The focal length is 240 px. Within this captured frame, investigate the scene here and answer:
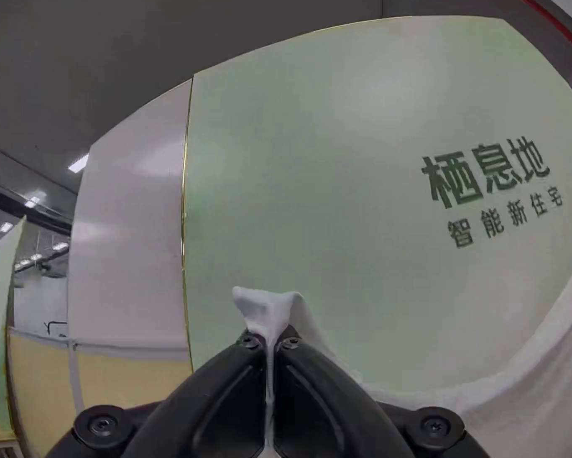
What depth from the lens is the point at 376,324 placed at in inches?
11.22

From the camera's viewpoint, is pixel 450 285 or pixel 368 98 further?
pixel 368 98

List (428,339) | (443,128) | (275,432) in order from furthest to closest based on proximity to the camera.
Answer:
(443,128)
(428,339)
(275,432)

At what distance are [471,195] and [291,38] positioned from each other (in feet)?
1.945

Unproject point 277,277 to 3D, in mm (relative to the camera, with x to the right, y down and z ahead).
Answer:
(-12, 70, 338)

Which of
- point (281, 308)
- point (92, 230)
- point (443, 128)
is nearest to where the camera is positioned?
point (281, 308)

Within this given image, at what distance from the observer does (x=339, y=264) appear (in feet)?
1.059

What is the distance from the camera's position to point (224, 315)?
0.337 meters

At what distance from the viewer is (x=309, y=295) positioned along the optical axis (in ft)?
1.047

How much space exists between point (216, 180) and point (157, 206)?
0.506 ft

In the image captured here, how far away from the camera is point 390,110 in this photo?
381 mm

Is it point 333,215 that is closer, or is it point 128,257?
point 333,215

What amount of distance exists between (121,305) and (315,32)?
0.839m

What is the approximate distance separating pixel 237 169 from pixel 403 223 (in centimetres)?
29.4

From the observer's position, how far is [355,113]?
1.301ft

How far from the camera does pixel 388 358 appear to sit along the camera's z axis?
0.266m

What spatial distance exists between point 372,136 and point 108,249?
0.615 metres

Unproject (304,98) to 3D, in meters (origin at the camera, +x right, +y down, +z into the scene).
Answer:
(0.040, -0.263, 0.437)

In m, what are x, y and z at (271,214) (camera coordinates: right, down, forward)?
(-0.022, -0.023, 0.372)

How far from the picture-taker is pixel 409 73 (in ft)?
1.308

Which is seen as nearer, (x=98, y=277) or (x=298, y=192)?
(x=298, y=192)

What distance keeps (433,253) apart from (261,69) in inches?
21.64

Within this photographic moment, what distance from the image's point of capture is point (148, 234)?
1.436 ft
